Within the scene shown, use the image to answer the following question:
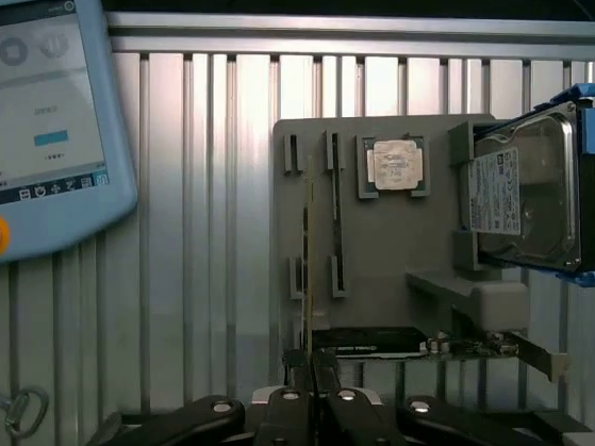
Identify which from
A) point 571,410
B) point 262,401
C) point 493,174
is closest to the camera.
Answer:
point 262,401

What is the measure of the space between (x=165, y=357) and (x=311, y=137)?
241mm

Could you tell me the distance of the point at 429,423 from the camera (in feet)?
0.31

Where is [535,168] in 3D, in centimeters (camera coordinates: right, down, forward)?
(15.4, -3.5, 27.4)

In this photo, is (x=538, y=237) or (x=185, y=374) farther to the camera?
(x=185, y=374)

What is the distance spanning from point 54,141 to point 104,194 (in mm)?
63

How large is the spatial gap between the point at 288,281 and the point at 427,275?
12.1 cm

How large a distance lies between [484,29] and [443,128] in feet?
0.34

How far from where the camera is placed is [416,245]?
1.265 feet

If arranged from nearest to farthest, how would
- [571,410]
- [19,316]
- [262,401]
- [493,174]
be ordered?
[262,401], [493,174], [19,316], [571,410]

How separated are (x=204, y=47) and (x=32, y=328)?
303mm

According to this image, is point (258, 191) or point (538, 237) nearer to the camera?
point (538, 237)

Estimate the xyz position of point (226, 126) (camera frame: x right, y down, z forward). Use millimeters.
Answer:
(-66, -89, 383)

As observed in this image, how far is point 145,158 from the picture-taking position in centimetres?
37.8

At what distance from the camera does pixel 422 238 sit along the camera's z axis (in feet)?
1.27

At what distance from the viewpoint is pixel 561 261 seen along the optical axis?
0.26m

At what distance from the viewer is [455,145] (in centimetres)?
37.8

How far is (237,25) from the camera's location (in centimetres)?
38.2

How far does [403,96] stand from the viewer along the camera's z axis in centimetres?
39.6

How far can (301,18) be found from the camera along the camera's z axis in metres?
0.39

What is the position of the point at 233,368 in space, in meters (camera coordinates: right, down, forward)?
(-0.059, 0.134, 0.383)

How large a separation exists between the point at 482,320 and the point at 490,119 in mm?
219

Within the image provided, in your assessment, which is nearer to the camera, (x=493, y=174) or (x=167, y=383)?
(x=493, y=174)
